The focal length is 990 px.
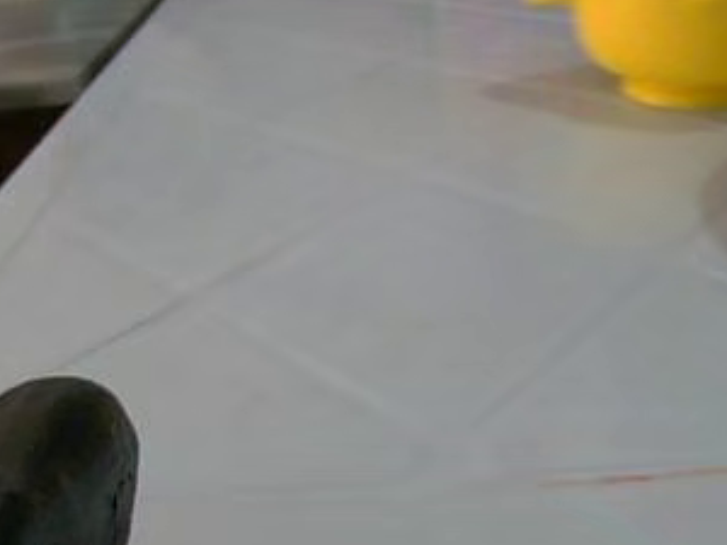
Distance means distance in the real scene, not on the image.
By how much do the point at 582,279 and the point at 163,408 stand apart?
0.124m

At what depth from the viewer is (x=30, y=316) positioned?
0.969 ft

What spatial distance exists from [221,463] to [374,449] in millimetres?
34

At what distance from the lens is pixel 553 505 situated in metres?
0.195

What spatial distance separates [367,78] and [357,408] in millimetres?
294

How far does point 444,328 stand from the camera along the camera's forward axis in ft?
0.868

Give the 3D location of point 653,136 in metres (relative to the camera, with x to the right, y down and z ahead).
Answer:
(0.111, -0.052, 0.382)

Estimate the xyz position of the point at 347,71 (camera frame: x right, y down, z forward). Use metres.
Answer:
(-0.008, -0.101, 0.516)

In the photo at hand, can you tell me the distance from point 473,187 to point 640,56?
0.311 feet

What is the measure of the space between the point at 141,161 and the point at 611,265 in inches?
8.50

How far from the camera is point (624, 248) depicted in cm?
29.9

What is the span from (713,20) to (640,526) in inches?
9.52

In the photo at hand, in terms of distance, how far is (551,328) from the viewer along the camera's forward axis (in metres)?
0.259

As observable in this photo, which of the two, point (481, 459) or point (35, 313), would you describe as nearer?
point (481, 459)

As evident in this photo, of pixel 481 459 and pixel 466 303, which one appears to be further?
pixel 466 303

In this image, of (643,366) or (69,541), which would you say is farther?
(643,366)

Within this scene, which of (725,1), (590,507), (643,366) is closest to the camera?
(590,507)

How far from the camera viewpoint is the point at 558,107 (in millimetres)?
426

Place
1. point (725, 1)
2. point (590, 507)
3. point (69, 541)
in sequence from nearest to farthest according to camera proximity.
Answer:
1. point (69, 541)
2. point (590, 507)
3. point (725, 1)

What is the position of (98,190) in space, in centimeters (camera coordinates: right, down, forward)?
(-10.4, -3.1, 39.2)

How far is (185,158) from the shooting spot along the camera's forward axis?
418 mm

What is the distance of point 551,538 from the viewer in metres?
0.185

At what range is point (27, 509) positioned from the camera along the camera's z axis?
7.4 cm
